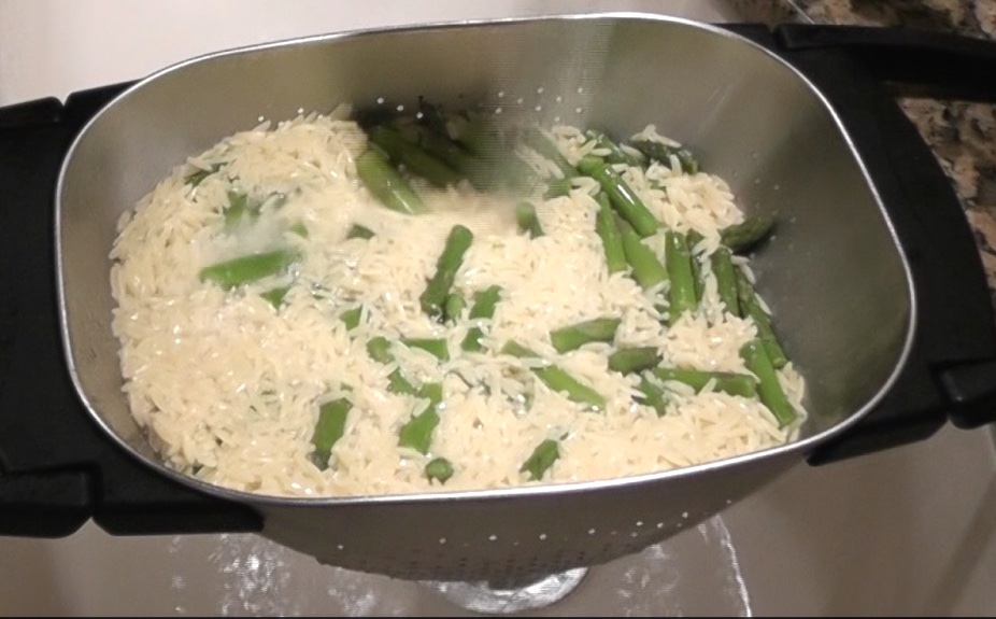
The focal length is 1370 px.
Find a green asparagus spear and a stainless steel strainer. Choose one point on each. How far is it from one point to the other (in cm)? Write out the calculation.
Green asparagus spear: pixel (705, 377), depth ≈ 48.7 cm
Stainless steel strainer: pixel (541, 85), depth ≈ 51.7 cm
Gap across the image ≈ 12.2 cm
Depth gap = 51.7 - 48.7 = 3.0 cm
Distance = √(gap across the image² + depth gap²) = √(12.2² + 3.0²) = 12.6 cm
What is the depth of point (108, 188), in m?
0.483
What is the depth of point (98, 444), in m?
0.406
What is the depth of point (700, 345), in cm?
49.8
